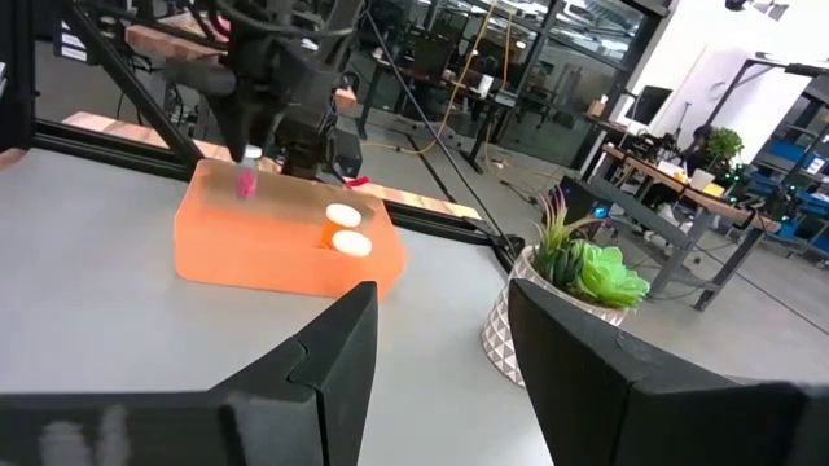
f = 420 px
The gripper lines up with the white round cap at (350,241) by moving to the left.
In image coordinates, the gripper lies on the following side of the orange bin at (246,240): right.
